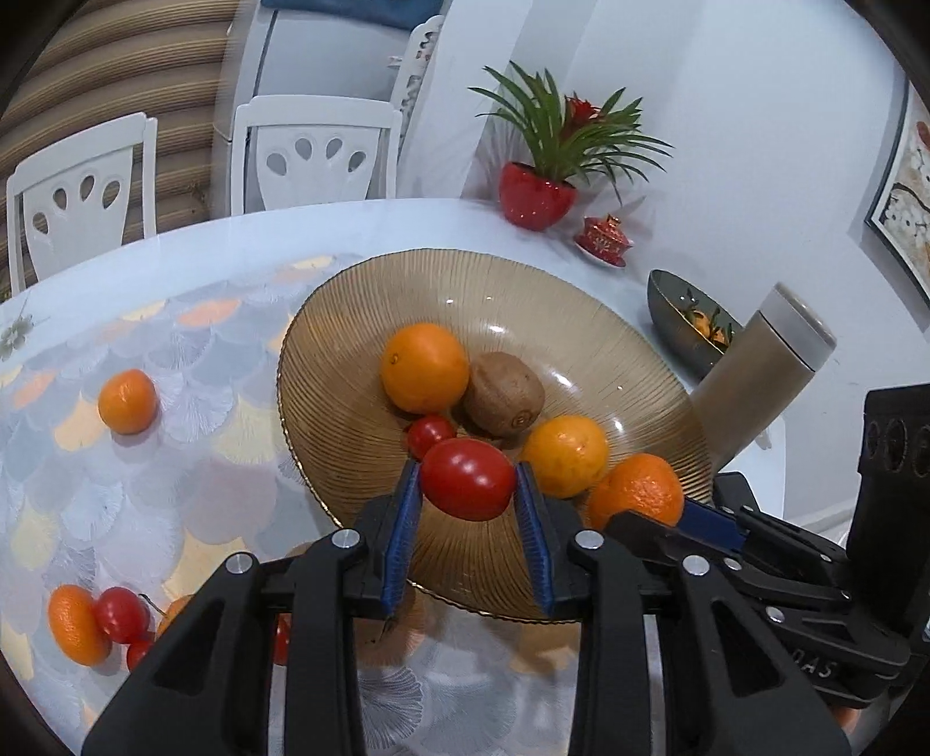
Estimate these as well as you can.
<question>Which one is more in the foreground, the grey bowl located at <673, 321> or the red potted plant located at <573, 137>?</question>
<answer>The grey bowl</answer>
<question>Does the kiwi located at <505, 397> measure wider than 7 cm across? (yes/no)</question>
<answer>No</answer>
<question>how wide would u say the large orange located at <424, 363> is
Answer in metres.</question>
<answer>Roughly 0.055 m</answer>
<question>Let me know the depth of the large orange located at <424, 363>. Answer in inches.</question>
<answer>Roughly 8.2 in</answer>
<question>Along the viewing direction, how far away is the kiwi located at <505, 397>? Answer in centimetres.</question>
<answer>Roughly 22.3 cm</answer>
